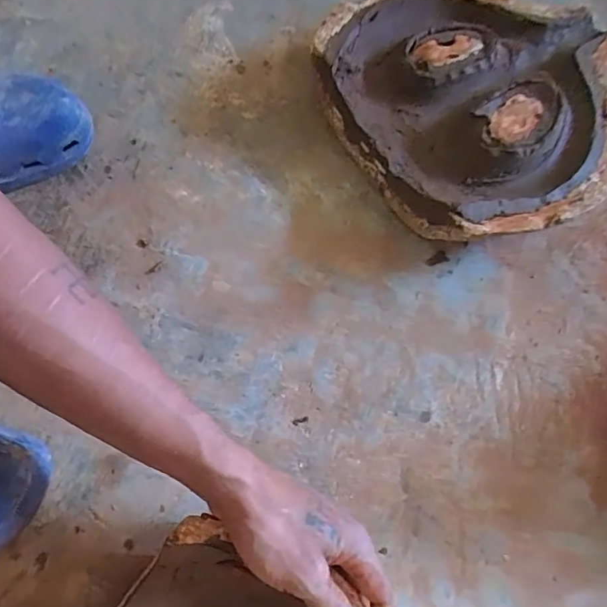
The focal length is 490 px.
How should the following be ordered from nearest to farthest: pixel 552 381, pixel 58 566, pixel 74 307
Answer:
pixel 74 307 < pixel 58 566 < pixel 552 381

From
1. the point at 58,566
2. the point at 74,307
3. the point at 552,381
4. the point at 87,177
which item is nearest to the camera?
the point at 74,307

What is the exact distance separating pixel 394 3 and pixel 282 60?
0.116 m

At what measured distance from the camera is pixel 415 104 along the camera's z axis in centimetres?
45.4

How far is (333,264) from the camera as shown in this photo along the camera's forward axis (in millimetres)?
453

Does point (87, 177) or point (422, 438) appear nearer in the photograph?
point (422, 438)

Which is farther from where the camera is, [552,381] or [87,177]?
[87,177]

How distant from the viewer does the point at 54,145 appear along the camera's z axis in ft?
1.438

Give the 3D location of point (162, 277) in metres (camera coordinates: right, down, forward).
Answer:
(-0.128, -0.023, 0.442)

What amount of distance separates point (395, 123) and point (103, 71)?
0.304 metres

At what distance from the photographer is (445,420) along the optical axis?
41.0 cm

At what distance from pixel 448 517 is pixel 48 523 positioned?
0.320m

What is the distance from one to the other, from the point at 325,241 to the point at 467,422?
20.2 cm

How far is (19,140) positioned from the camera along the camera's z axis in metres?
0.431

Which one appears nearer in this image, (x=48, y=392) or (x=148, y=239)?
(x=48, y=392)

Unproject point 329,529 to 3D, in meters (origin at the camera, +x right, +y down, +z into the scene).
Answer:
(0.016, 0.141, 0.294)

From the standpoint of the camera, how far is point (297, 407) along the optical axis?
0.409m

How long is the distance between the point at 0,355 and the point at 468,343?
1.169 feet

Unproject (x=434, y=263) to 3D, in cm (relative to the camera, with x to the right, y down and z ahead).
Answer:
(11.9, -3.5, 45.6)

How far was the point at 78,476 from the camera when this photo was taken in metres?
0.382

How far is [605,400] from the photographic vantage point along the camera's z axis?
0.423 m

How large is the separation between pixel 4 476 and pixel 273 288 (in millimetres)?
258

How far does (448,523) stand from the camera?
38.1 cm
